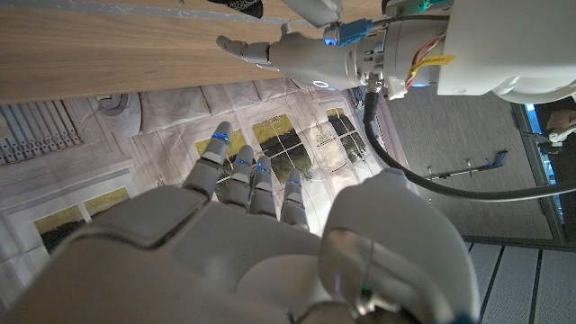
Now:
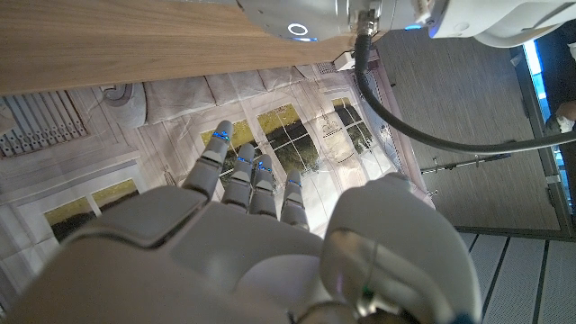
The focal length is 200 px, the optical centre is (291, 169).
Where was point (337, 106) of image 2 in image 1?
[330, 116]
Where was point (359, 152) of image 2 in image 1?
[352, 161]
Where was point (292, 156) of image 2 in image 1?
[285, 165]
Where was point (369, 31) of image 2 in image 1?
moved
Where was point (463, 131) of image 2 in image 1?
[455, 141]
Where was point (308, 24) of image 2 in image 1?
moved
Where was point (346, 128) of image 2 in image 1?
[339, 138]
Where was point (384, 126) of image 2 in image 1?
[378, 136]
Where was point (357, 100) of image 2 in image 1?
[351, 110]
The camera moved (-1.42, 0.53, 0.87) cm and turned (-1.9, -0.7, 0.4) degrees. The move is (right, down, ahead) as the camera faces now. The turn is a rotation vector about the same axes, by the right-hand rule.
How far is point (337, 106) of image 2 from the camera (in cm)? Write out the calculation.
In image 1: (330, 116)
Lens distortion: small
Corrected for the turn = (330, 116) rotated by (1.9, 0.7, -0.4) degrees = (333, 108)
Parallax in x = 333 - 337 = -4 px, too small to triangulate
Estimated depth ≈ 85.0 cm
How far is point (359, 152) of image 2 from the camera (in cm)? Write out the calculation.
In image 1: (352, 161)
Lens distortion: small
Corrected for the turn = (352, 161) rotated by (1.9, 0.7, -0.4) degrees = (355, 154)
Parallax in x = 355 - 359 = -4 px, too small to triangulate
Estimated depth ≈ 83.2 cm
